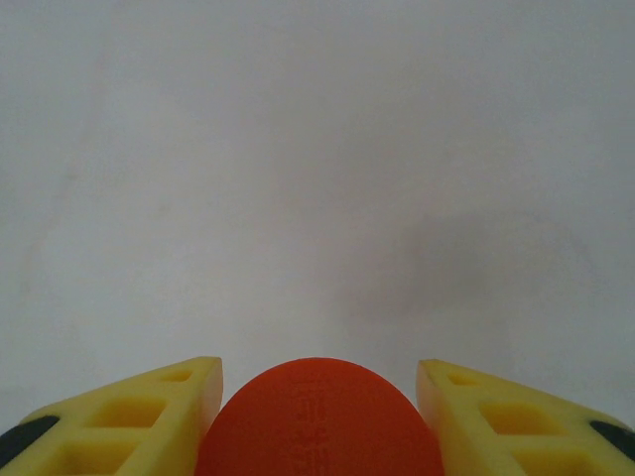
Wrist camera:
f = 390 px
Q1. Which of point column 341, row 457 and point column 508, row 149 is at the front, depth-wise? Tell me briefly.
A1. It looks like point column 341, row 457 is nearer.

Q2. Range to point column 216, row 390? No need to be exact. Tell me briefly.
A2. Roughly 3 in from the viewpoint.

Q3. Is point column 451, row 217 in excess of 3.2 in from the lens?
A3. Yes.

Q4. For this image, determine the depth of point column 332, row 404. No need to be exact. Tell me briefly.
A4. It's 3 in away.

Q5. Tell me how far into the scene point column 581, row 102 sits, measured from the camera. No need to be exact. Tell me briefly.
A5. Point column 581, row 102 sits about 5 in away.

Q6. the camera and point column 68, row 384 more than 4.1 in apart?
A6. Yes.

